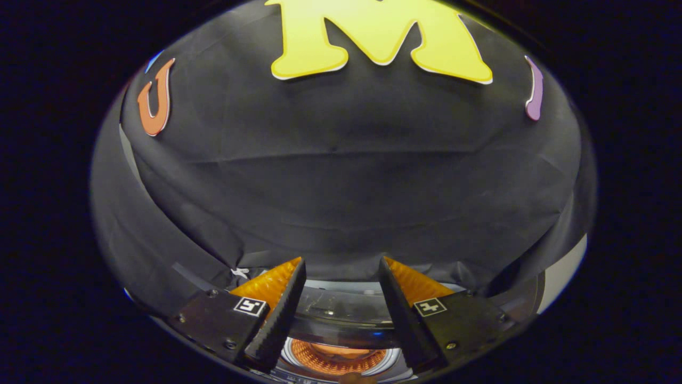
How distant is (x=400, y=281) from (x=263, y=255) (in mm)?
969

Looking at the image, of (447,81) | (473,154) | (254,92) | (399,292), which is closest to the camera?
(399,292)

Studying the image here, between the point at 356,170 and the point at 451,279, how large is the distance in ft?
2.85

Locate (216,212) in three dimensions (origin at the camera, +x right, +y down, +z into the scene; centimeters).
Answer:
(-53.2, 8.7, 55.4)

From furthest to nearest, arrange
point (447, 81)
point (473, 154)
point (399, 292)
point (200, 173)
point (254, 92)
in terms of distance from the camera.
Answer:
1. point (200, 173)
2. point (473, 154)
3. point (254, 92)
4. point (447, 81)
5. point (399, 292)

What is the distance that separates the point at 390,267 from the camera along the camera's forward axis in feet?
0.43

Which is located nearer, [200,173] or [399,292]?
[399,292]

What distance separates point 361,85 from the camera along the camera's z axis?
0.713 ft

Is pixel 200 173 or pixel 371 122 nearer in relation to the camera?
pixel 371 122

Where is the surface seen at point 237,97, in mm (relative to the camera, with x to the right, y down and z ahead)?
(-209, -213, 228)

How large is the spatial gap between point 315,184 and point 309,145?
113mm

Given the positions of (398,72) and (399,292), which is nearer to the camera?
(399,292)

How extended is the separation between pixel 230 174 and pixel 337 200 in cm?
30.7

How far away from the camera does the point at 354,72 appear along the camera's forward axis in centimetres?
19.9

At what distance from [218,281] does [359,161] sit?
1224 millimetres

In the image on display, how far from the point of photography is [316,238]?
601mm

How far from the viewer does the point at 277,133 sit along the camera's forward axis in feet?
0.97

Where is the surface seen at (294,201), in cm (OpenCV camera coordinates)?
(-13.9, 2.4, 45.1)

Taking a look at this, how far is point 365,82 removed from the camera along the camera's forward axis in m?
0.21

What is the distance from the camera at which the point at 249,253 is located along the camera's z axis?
2.817 ft

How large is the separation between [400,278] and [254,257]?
1.02 m

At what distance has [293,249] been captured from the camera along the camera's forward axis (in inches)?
28.17

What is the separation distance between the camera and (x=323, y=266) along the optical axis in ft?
2.69
